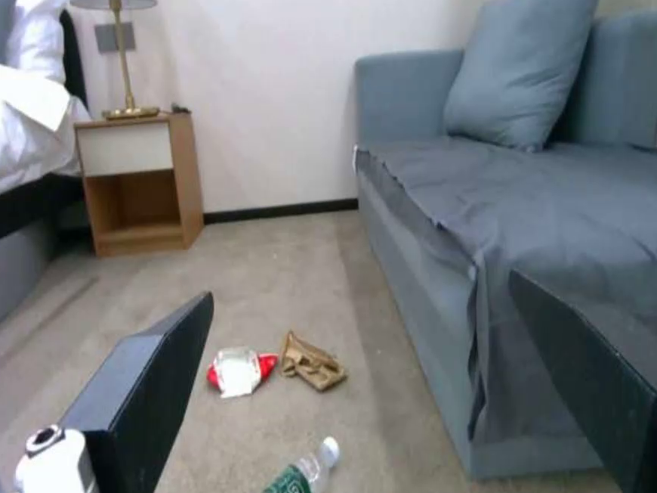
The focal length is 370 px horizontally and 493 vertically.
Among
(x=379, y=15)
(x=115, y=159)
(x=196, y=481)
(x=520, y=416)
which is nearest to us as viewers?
(x=520, y=416)

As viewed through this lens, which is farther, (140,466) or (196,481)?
(196,481)

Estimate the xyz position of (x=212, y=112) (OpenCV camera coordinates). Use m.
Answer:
(-0.575, -0.499, 1.849)

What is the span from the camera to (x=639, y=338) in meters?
0.086

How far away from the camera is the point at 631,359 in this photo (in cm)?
8.0

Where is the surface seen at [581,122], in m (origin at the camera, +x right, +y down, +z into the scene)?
(0.797, -0.293, 1.151)

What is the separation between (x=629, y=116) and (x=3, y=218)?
194.0 centimetres

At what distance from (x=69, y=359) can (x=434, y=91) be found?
62.10 inches

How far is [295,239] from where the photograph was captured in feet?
5.465

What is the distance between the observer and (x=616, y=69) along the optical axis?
3.386 ft

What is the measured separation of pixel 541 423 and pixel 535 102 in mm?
881

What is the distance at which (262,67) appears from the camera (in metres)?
1.820

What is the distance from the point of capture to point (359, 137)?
1.761 meters

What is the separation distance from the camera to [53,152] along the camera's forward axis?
1362mm

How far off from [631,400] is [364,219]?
1.393 m

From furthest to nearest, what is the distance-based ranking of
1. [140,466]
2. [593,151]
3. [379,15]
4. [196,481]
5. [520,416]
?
[379,15], [593,151], [196,481], [520,416], [140,466]

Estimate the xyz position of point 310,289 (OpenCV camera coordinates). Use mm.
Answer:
(-59, 105, 1227)

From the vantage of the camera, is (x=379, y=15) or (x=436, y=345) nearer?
(x=436, y=345)

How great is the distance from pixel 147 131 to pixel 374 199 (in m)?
0.992

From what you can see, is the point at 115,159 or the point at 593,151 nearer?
the point at 593,151

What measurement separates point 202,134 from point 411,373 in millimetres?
1465

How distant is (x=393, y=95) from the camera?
5.644 feet

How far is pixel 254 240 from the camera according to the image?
1.705m
